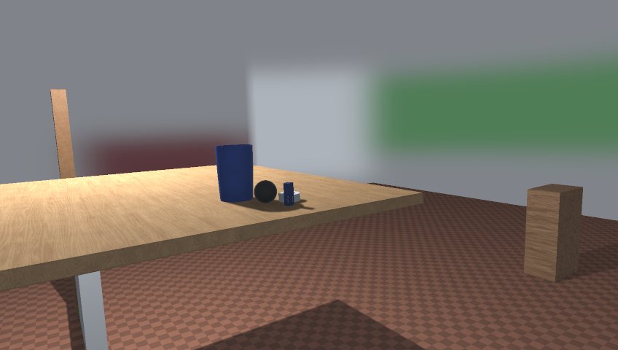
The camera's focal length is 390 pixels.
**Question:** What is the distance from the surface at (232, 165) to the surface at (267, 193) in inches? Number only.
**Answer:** 4.8

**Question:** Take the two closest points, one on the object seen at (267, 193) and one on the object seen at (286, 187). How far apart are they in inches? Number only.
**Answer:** 1.2

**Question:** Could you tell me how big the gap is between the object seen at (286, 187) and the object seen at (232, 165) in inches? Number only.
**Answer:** 4.7

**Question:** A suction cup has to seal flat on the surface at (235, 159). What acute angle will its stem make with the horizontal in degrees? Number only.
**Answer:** 1

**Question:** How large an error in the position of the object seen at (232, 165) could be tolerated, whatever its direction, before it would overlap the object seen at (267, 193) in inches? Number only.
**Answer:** 1.3

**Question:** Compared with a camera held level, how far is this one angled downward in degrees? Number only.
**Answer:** 8

